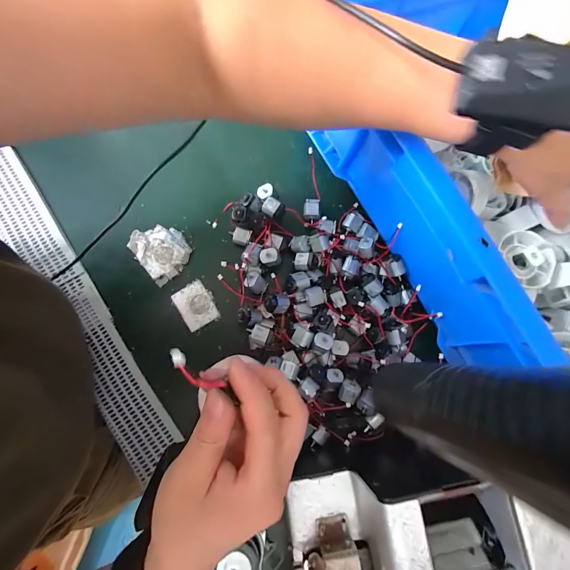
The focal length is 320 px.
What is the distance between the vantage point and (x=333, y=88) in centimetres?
19.3

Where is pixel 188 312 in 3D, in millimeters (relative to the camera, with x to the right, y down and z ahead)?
(-104, 30, 346)

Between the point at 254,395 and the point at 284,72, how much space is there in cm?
18.4

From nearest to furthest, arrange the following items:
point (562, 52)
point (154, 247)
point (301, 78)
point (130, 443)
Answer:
point (562, 52) < point (301, 78) < point (130, 443) < point (154, 247)

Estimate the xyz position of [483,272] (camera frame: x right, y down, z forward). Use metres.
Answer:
(0.143, -0.009, 0.230)

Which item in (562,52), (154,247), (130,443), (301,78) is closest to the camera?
(562,52)

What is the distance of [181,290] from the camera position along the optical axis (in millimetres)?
350

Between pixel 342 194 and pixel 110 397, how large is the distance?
0.335 m

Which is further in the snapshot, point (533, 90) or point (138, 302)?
point (138, 302)

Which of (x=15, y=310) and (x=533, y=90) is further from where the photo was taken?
(x=15, y=310)

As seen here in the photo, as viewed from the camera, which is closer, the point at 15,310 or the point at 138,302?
the point at 15,310

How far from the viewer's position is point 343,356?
338 mm

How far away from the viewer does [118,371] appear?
1.074 ft

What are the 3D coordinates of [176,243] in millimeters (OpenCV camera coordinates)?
(-121, -47, 356)

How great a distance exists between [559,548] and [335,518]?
0.467ft

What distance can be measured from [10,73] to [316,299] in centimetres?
27.3

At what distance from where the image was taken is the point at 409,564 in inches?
7.38

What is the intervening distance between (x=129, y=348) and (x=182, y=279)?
9.0 centimetres

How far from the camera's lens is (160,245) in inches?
13.96

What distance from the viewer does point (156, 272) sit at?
13.77 inches

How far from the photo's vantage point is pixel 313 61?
184 millimetres

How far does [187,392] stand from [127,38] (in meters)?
0.292

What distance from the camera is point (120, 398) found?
322 mm
